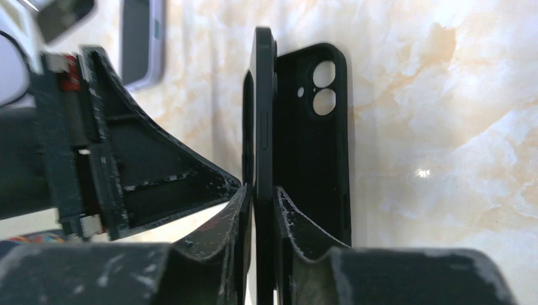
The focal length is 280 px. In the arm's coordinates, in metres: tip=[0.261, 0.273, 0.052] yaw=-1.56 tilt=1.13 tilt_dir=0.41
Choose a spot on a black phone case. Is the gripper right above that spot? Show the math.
Black phone case: at (311, 168)
Where the gripper would land: (300, 191)
Error right in the image ~ 0.012 m
Error up in the image ~ 0.014 m
Image right, in the arm's axes = (cos(yaw), sin(yaw)) = (cos(-1.56), sin(-1.56)) = (0.011, -1.000)
Image up, in the arm's axes = (-sin(yaw), cos(yaw)) = (1.000, 0.011)
Move = error right * image right + error up * image up = 0.012 * (0.011, -1.000) + 0.014 * (1.000, 0.011) = (0.014, -0.012) m
New position = tip + move = (0.261, 0.273) + (0.014, -0.012) = (0.275, 0.261) m
Length of the move = sqrt(0.014**2 + (-0.012)**2) = 0.018 m
Lined up (within 0.02 m)? 0.018 < 0.02, so yes
